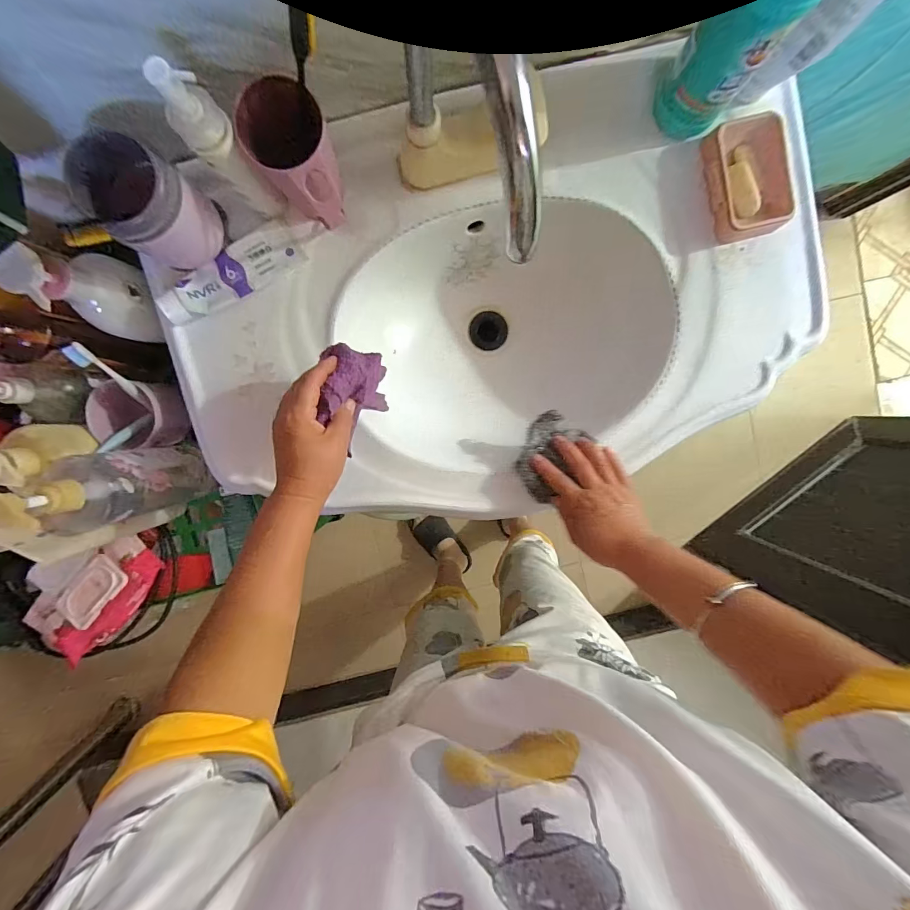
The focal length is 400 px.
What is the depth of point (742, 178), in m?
0.439
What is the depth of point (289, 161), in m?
0.369
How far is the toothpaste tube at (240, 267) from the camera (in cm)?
45.6
